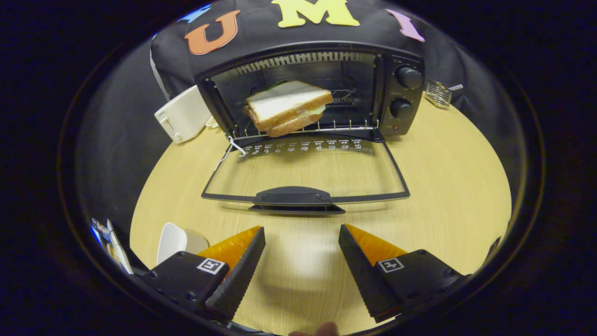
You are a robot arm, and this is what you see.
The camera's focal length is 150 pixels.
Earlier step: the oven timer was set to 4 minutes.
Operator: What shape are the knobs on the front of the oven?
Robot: The knobs are round.
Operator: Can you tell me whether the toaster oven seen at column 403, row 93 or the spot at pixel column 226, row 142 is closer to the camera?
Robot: toaster oven seen at column 403, row 93
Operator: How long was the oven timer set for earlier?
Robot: It was set for 4 minutes.
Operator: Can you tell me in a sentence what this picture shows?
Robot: A gripper with orange and black fingers faces an open toaster oven with a sandwich in it, on a light wooden table.
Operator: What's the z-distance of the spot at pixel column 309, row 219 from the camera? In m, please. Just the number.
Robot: 0.165
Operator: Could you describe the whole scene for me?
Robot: A black toaster oven with its door lowered stands on a pale wood table, and a sandwich is at its opening. Colourful letters are fixed to dark fabric behind it, and a few white items sit on the left side of the table. Two gripper fingers reach in from the bottom of the wide, round-edged view.
